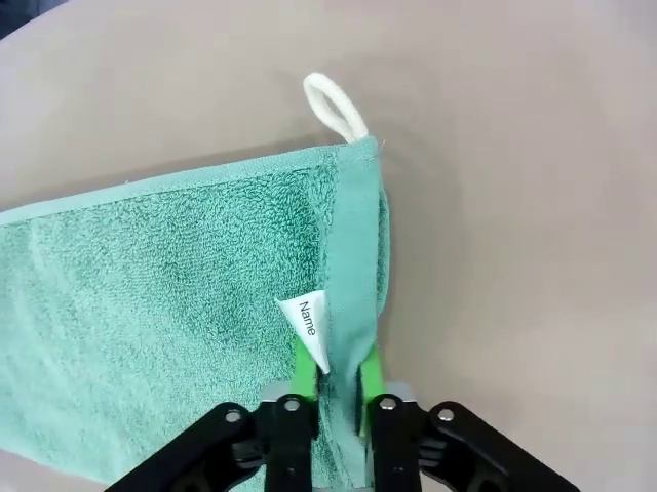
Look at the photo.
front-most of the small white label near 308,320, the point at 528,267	the small white label near 308,320
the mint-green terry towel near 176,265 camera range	14.0 centimeters
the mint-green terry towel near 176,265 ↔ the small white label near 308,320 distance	6.0 centimeters
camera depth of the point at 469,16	12.8 centimeters
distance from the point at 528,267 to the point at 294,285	10.1 centimeters
